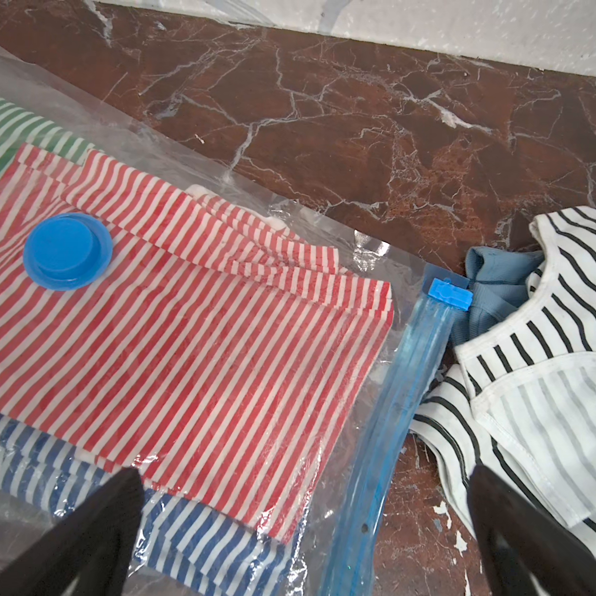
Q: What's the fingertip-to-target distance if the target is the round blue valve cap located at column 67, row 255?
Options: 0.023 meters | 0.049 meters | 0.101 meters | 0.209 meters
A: 0.209 meters
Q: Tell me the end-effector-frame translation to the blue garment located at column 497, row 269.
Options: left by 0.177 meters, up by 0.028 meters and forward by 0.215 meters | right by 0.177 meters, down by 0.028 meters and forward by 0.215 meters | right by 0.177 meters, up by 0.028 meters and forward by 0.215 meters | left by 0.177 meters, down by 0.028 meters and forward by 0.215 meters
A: right by 0.177 meters, down by 0.028 meters and forward by 0.215 meters
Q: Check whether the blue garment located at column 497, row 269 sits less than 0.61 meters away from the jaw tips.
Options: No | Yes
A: Yes
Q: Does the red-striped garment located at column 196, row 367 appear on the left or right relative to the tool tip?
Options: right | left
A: left
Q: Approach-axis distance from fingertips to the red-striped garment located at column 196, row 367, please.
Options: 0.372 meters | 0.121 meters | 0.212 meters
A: 0.121 meters
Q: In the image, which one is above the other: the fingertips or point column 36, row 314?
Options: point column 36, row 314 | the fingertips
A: point column 36, row 314
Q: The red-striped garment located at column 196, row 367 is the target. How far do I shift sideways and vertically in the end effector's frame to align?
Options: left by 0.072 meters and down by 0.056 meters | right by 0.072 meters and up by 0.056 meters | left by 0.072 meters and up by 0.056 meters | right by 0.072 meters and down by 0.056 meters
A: left by 0.072 meters and down by 0.056 meters
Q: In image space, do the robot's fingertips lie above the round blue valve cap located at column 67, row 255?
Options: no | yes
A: no
